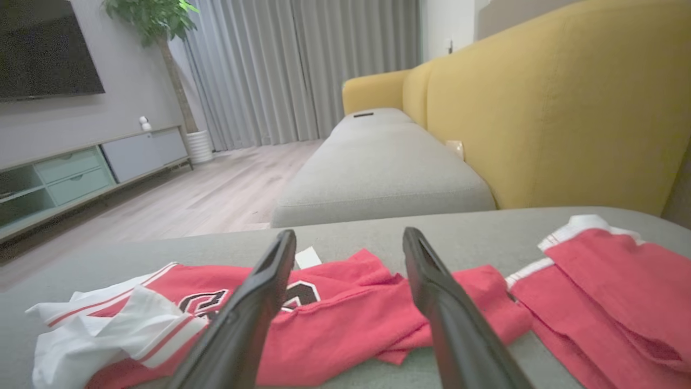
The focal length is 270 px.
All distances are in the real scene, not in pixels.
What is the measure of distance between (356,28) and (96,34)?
263.0 cm

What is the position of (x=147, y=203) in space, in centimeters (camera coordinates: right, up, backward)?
(-154.5, 9.6, -203.8)

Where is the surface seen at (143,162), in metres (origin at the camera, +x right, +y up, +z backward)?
(-1.778, 0.464, -2.290)

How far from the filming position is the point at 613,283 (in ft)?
0.629

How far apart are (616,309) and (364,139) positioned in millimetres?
1028

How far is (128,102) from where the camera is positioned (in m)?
2.558

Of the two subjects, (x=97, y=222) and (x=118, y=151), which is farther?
(x=118, y=151)

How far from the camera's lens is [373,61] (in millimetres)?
3312

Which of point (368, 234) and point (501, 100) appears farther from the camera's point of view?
point (501, 100)

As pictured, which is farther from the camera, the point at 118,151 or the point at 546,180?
the point at 118,151

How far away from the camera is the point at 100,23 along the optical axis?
7.511ft

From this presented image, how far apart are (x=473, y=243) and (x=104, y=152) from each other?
2613mm

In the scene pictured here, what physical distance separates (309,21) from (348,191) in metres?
3.451

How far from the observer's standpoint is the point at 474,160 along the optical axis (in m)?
0.770

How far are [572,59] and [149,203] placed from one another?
2.493 meters

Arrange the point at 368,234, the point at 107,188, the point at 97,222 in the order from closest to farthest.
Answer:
1. the point at 368,234
2. the point at 97,222
3. the point at 107,188

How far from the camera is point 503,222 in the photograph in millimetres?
376

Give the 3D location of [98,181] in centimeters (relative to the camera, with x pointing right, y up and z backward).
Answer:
(-182.9, 25.1, -190.3)

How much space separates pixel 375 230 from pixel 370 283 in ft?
0.517

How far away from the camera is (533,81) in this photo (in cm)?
47.7

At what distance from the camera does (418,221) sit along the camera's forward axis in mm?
416

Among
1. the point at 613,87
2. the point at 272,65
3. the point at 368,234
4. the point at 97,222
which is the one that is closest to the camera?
the point at 368,234

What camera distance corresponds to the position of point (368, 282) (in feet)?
0.810
